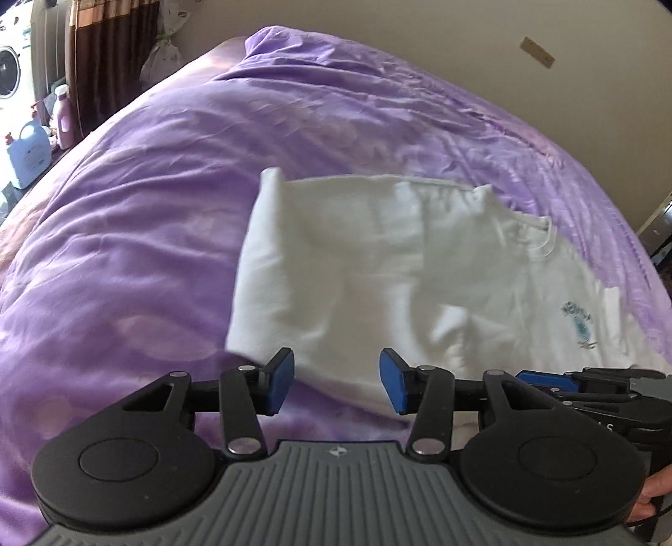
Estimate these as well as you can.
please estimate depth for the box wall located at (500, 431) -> box wall not visible
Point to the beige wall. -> (462, 42)
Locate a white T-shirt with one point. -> (412, 269)
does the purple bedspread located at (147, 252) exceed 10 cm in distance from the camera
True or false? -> true
